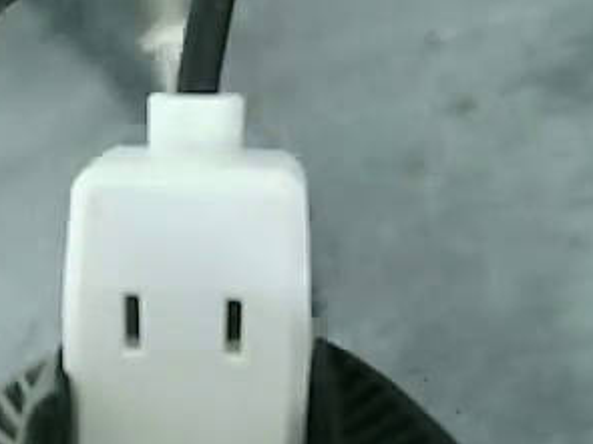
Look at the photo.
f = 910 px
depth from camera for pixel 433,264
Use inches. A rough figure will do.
Approximately 10 inches
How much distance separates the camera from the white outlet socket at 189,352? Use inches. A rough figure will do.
Approximately 5 inches
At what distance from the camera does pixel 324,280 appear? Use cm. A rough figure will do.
Approximately 25 centimetres
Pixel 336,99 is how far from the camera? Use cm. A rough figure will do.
Approximately 24 centimetres
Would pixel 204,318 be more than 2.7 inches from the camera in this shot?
Yep
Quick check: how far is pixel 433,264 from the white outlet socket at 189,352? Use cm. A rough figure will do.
Approximately 14 centimetres
